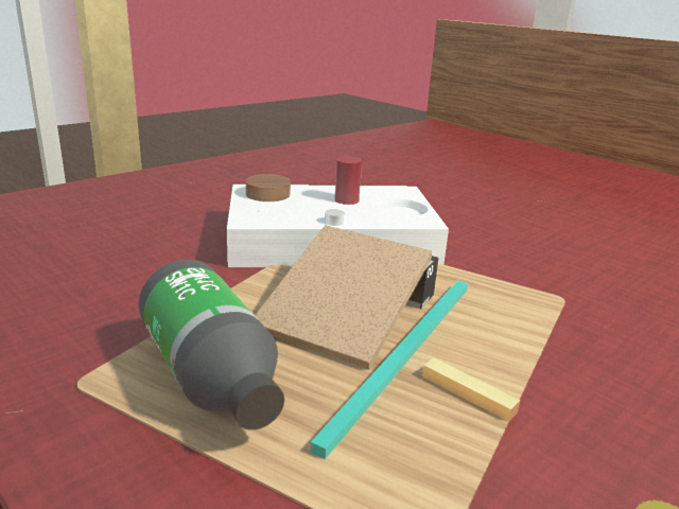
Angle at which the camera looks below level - 24°
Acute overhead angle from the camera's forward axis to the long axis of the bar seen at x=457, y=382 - 50°
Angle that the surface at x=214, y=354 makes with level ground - 47°
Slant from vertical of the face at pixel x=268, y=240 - 0°
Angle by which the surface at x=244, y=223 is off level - 1°
